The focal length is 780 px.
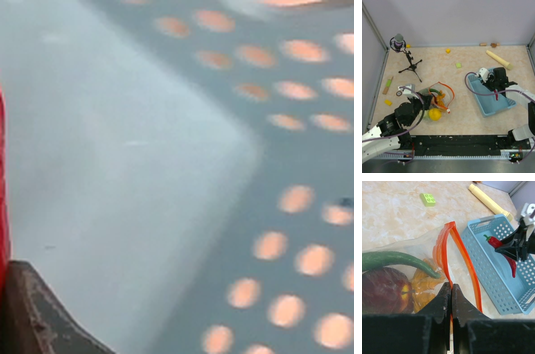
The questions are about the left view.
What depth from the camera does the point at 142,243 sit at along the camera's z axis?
0.753 ft

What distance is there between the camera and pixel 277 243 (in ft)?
0.738

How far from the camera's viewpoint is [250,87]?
8.48 inches

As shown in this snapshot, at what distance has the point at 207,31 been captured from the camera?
0.646 ft

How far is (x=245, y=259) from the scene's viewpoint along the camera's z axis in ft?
0.752

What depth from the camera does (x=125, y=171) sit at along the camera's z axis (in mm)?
223

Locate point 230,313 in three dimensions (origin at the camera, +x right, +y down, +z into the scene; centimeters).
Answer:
(1.3, 3.7, 22.2)

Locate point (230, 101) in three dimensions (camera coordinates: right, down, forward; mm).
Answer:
(14, -21, 229)

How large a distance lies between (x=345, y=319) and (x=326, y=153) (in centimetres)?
4.6

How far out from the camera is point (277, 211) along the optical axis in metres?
0.231

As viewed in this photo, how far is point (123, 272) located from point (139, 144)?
3.7cm

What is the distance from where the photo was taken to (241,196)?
0.242 meters

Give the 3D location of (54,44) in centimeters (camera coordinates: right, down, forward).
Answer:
(-3.2, -3.5, 20.7)

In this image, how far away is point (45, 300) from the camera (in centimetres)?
12.2
